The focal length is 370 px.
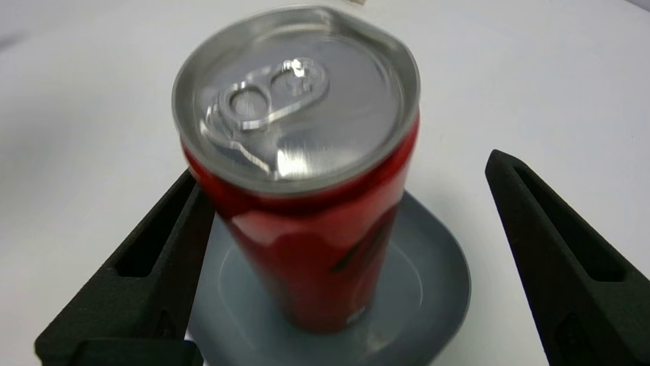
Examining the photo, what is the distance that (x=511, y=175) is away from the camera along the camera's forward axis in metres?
0.105

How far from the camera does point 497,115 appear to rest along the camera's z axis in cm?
28.0

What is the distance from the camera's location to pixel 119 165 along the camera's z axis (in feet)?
0.857

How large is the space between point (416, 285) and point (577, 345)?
135 mm

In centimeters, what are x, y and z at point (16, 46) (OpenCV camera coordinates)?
(-28.8, -12.8, 34.1)

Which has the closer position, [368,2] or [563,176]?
[563,176]

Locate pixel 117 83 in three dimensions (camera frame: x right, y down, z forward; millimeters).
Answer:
(-175, -84, 309)

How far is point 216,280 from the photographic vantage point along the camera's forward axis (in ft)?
0.697

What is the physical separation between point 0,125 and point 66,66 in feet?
0.241

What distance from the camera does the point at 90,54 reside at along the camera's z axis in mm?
331

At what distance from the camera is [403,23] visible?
0.344m

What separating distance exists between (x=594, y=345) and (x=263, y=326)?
16.0 centimetres

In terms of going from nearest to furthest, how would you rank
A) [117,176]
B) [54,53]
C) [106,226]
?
[106,226]
[117,176]
[54,53]

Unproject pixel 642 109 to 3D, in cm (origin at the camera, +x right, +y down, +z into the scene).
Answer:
(24.1, -5.6, 28.2)

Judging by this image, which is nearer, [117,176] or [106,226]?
[106,226]

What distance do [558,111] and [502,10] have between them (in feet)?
0.434

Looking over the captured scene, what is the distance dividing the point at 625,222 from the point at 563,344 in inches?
8.05

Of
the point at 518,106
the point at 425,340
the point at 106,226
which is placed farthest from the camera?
the point at 518,106

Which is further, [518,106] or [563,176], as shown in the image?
[518,106]

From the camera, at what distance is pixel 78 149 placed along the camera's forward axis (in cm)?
27.0

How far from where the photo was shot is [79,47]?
337mm

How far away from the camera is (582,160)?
25.8 centimetres

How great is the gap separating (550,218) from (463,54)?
263mm
